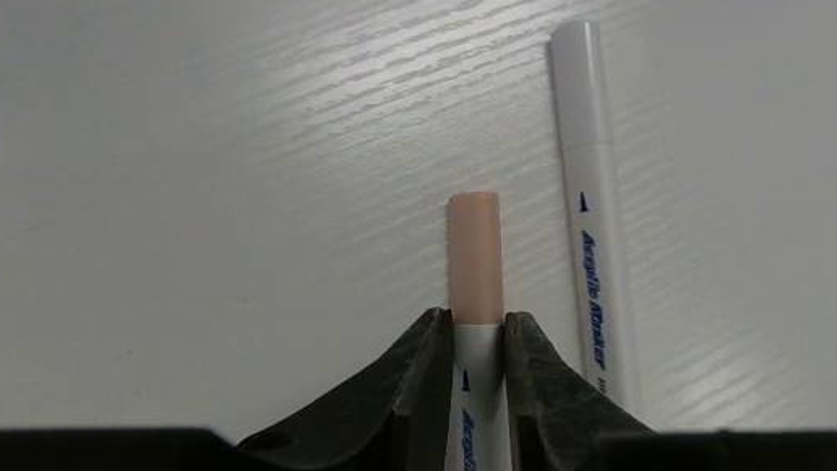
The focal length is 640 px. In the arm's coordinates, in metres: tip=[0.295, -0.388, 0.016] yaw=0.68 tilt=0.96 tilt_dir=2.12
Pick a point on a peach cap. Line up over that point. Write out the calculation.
Peach cap: at (476, 257)
Spot straight below the gripper: (476, 321)
Error right in the picture ≈ 0.000 m
Error up in the picture ≈ 0.016 m
Picture right, in the arm's axes = (cos(yaw), sin(yaw)) = (cos(0.68), sin(0.68)) = (0.778, 0.629)
Picture up, in the arm's axes = (-sin(yaw), cos(yaw)) = (-0.629, 0.778)
Move = error right * picture right + error up * picture up = 0.000 * (0.778, 0.629) + 0.016 * (-0.629, 0.778) = (-0.010, 0.012) m
Goal = tip + move = (0.295, -0.388) + (-0.010, 0.012) = (0.285, -0.376) m
Length of the move = sqrt((-0.010)^2 + 0.012^2) = 0.016 m
Lined up to begin with (within 0.02 m)? 0.016 < 0.02, so yes
